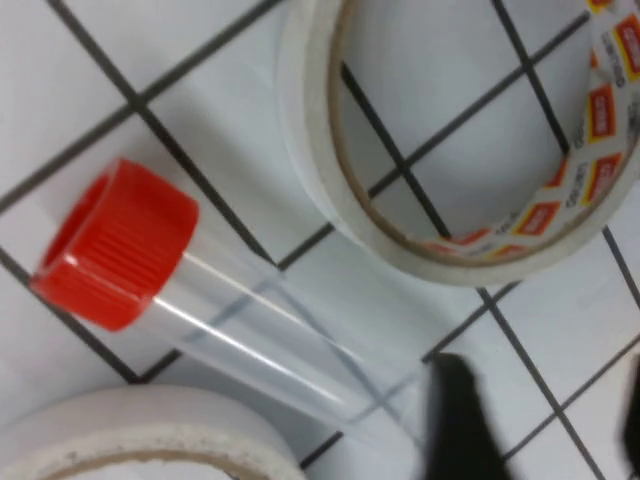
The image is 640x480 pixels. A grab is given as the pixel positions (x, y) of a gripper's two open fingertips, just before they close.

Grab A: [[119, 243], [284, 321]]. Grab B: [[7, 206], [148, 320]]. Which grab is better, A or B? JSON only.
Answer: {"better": "B", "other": "finger_hits_object"}

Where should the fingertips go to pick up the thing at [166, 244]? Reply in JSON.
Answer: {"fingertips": [[18, 168], [199, 282]]}

